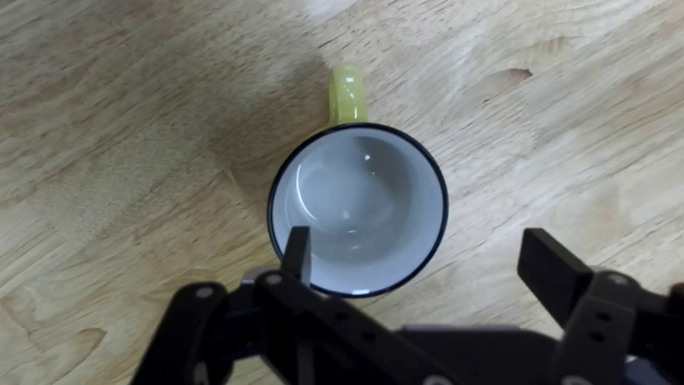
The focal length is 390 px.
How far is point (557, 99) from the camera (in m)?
0.288
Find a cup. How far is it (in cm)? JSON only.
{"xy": [358, 198], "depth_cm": 28.0}
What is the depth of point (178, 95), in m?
0.265
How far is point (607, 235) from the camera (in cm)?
31.9
